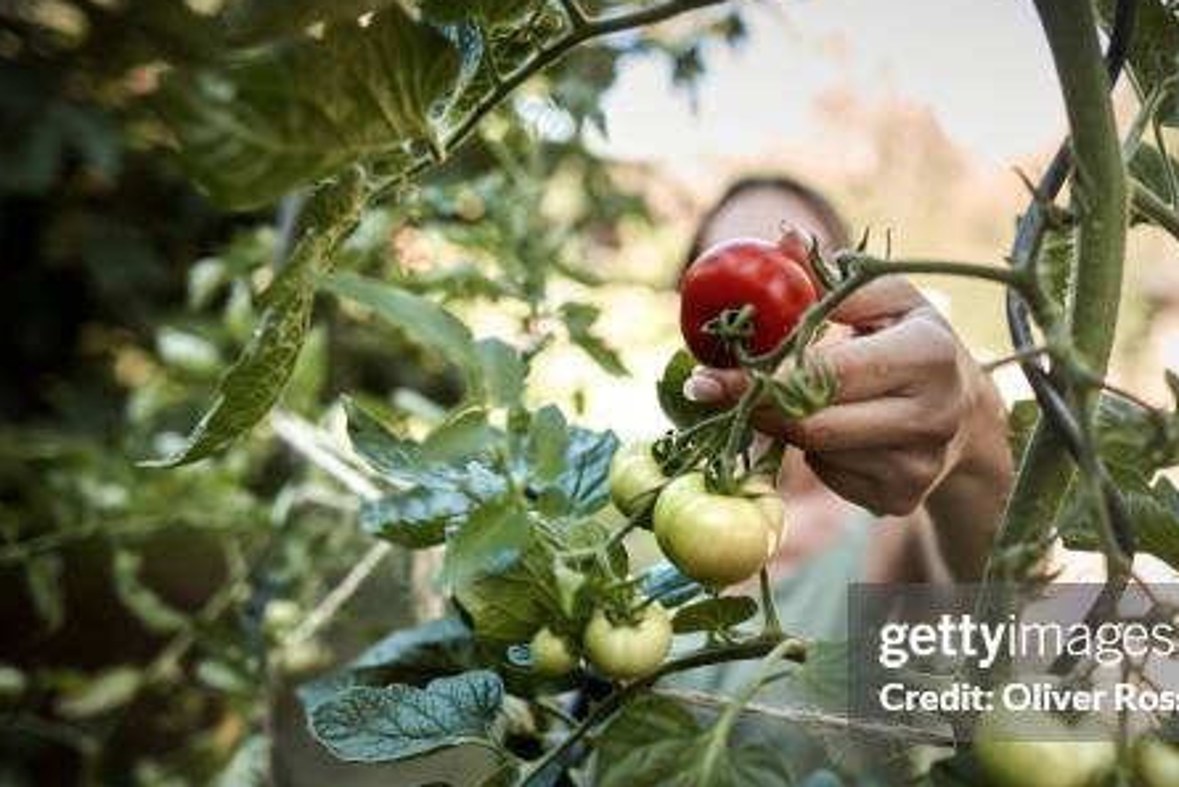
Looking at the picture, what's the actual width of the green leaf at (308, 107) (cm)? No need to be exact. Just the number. 5
